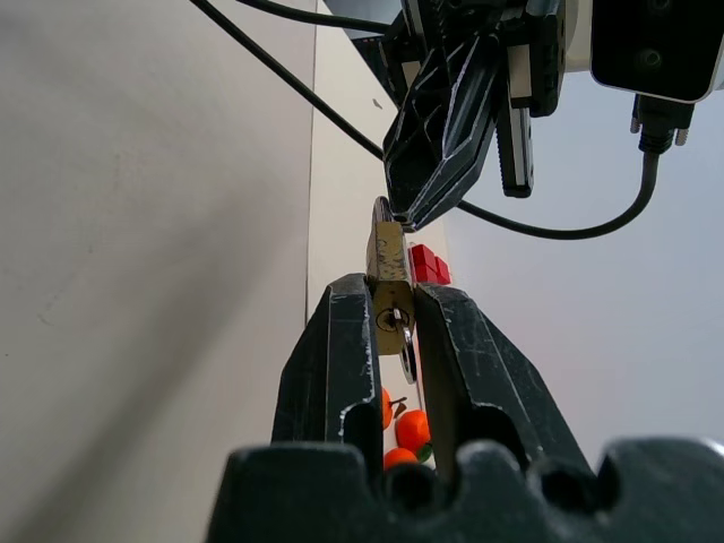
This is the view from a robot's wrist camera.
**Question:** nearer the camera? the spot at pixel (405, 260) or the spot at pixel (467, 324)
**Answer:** The spot at pixel (467, 324)

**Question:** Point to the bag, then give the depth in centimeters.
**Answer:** Not in frame

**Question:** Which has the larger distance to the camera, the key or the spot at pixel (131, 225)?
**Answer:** The spot at pixel (131, 225)

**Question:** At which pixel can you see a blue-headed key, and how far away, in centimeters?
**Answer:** Not in frame

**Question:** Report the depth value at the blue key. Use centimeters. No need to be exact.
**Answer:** Not in view

